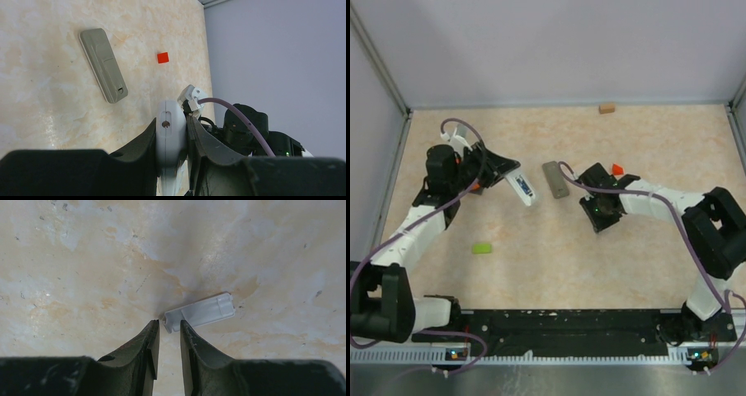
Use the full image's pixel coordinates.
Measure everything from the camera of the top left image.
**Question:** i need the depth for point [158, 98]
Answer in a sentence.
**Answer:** The picture puts point [158, 98] at a depth of 46.9 cm.

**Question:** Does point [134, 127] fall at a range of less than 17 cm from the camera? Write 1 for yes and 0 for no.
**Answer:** 0

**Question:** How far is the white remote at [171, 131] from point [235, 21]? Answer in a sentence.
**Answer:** The 3D distance between the white remote at [171, 131] and point [235, 21] comes to 84.4 cm.

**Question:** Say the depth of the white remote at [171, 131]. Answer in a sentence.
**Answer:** Measured from the camera, the white remote at [171, 131] is 11.0 cm away.

